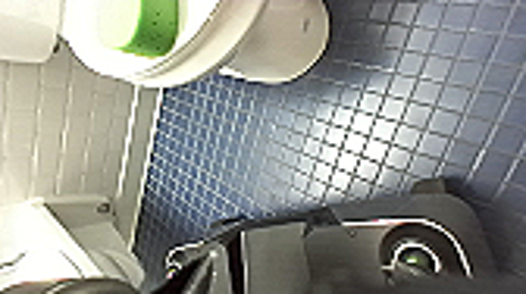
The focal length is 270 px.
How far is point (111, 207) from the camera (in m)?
1.185
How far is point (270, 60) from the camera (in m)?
0.682
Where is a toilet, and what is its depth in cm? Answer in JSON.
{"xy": [270, 48], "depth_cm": 64.3}
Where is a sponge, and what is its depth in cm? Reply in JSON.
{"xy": [139, 23], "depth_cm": 33.7}
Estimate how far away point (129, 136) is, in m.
1.133
